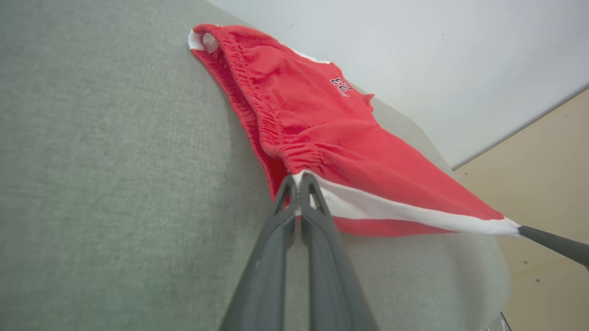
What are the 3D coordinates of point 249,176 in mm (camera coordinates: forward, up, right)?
(166, -1, -34)

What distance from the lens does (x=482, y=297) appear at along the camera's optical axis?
0.307m

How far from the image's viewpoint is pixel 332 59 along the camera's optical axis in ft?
1.962

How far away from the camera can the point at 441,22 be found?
0.586 metres

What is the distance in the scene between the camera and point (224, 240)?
134mm

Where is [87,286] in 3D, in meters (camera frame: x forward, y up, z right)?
(0.091, -0.048, -0.089)

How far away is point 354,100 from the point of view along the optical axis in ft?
1.050

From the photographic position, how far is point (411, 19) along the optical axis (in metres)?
0.566

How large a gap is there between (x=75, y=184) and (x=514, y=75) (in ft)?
4.023

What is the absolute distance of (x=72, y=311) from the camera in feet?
0.277

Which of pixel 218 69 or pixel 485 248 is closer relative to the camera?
pixel 218 69

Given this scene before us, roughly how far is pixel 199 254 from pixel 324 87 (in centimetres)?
24.1

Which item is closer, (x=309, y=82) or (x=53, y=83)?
(x=53, y=83)

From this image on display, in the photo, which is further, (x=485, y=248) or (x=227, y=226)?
(x=485, y=248)

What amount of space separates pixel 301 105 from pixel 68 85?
0.176 m

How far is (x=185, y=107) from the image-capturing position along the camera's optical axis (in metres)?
0.163

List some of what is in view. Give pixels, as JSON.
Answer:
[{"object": "garment", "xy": [321, 123]}]

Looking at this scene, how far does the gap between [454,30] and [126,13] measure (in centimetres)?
78.7
